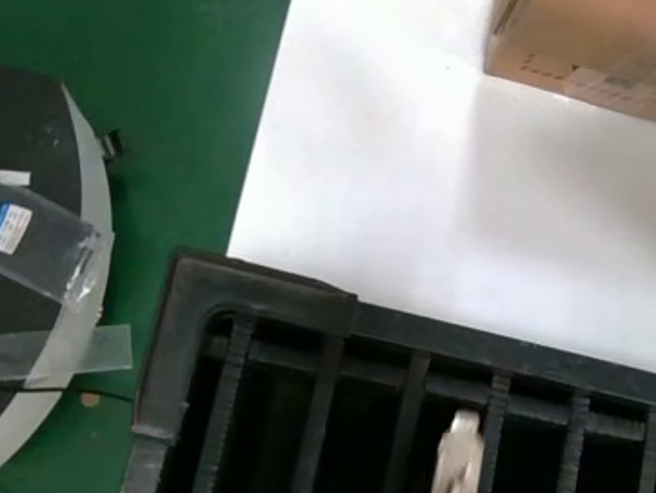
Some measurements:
From the viewpoint of this photo, the spot at [137, 100] is 121 centimeters away.
The range from the camera to the spot at [200, 137] is 120 centimeters.
The spot at [106, 35] sits 123 centimeters from the camera.
Along the camera's viewing axis, the spot at [393, 222] is 46 centimeters out.
